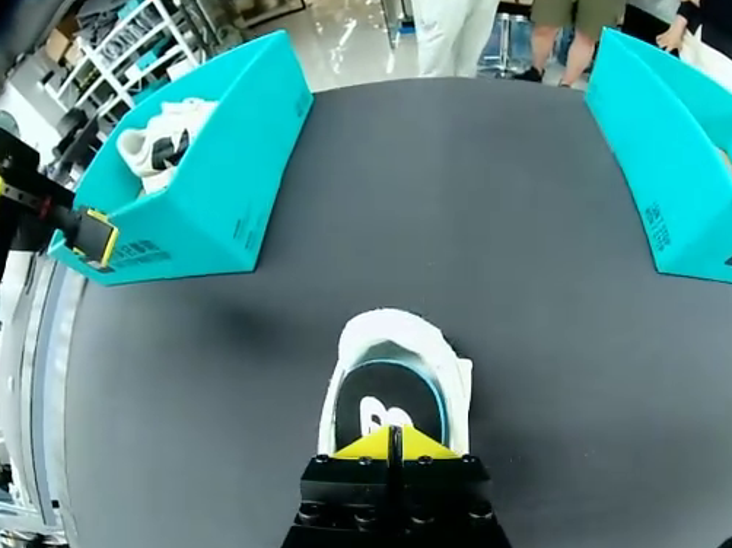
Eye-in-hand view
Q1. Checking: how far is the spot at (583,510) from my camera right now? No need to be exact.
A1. 14cm

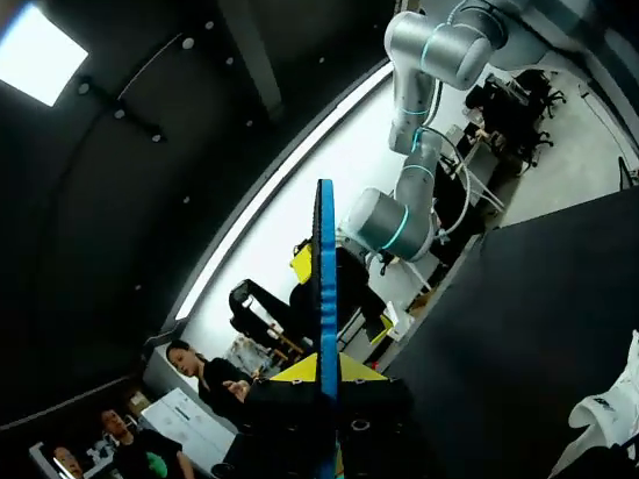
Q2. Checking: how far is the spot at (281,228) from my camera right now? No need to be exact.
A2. 322cm

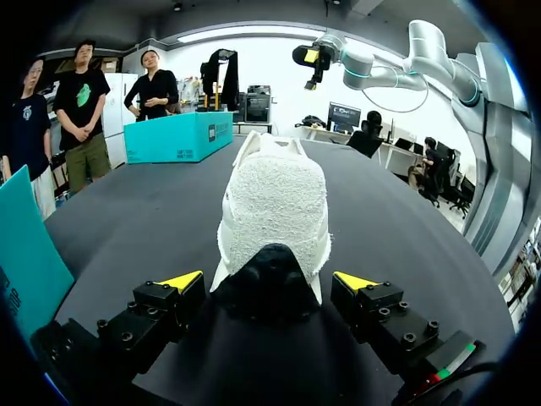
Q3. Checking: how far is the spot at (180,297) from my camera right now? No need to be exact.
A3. 7cm

